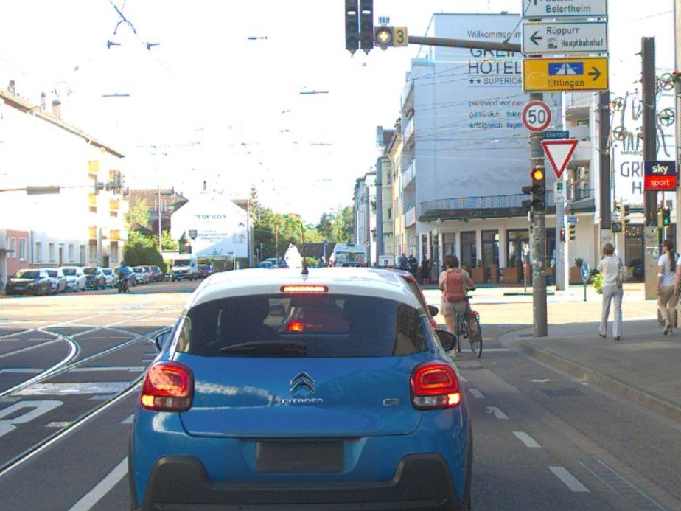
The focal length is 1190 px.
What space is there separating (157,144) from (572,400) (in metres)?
30.0

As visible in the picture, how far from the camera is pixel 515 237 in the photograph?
69.7 meters

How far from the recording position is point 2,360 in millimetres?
19216

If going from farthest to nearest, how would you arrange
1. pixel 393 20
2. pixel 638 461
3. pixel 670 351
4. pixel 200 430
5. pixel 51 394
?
1. pixel 393 20
2. pixel 670 351
3. pixel 51 394
4. pixel 638 461
5. pixel 200 430

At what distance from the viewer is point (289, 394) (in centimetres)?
557

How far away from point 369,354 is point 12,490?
3.63m

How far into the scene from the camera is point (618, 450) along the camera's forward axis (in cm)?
972

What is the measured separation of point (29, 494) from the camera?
811 centimetres

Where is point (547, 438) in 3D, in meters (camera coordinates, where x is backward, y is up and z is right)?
(-10.47, -1.55, 1.84)

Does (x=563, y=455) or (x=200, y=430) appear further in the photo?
(x=563, y=455)

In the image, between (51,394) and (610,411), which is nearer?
(610,411)

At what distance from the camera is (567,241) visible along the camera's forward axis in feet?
220

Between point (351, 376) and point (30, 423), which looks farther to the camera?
point (30, 423)

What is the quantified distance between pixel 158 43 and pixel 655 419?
14261 mm

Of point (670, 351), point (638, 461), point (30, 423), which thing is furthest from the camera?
point (670, 351)

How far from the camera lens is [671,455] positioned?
9.20 m

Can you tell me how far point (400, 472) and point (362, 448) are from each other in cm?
22

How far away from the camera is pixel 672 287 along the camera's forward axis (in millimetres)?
21091

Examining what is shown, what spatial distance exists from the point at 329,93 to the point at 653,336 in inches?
1902

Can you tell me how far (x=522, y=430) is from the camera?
11.1 m

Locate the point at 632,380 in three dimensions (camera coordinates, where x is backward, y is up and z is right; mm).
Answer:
(-13765, -1399, 3431)

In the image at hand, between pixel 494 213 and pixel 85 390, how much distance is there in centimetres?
5347

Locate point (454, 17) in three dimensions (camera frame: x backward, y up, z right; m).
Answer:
(-73.76, 14.13, 7.10)
